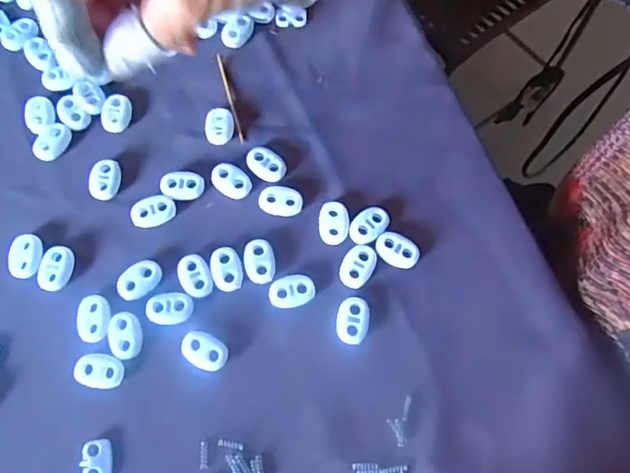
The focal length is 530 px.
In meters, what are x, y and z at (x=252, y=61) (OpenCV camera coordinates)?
(-0.037, -0.104, 0.311)

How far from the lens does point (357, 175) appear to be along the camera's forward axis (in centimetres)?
29.3

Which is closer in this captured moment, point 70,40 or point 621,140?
point 70,40

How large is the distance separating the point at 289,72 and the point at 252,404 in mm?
185

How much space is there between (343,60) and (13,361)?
0.788ft

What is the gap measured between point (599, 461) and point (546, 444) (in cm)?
2.7

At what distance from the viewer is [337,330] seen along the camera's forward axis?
10.27 inches

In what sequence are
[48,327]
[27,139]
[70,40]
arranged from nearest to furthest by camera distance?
[70,40] < [48,327] < [27,139]

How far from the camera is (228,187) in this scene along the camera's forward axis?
0.918 ft

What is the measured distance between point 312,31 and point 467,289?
0.581ft

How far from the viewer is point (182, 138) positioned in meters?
0.293

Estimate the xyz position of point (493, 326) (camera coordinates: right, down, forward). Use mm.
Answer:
(87, 44, 265)

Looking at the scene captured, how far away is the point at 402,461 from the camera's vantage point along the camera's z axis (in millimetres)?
245

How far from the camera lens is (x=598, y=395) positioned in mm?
257

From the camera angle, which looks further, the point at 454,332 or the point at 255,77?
the point at 255,77

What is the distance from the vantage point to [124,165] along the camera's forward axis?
0.929ft

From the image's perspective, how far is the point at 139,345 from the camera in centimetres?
25.3

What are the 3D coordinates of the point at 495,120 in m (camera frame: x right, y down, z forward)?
(0.270, -0.175, 0.807)

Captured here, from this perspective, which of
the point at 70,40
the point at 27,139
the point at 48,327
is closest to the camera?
the point at 70,40

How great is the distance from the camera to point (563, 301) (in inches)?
10.59

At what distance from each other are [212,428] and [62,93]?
0.199 metres

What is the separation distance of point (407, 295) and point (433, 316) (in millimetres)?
16
